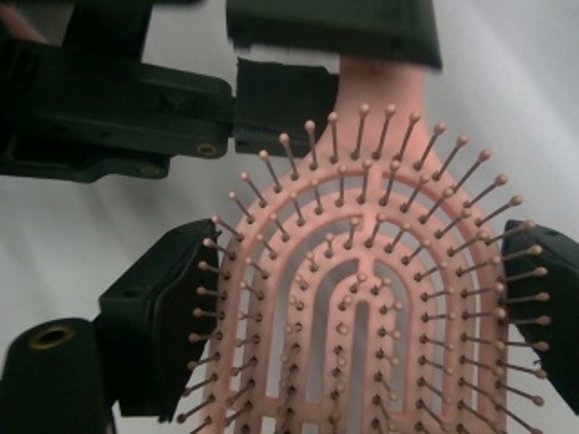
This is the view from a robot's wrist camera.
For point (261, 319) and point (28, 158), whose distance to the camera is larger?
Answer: point (28, 158)
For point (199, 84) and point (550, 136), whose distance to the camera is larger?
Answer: point (550, 136)
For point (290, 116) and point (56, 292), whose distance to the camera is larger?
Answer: point (56, 292)
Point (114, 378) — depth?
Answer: 7 cm
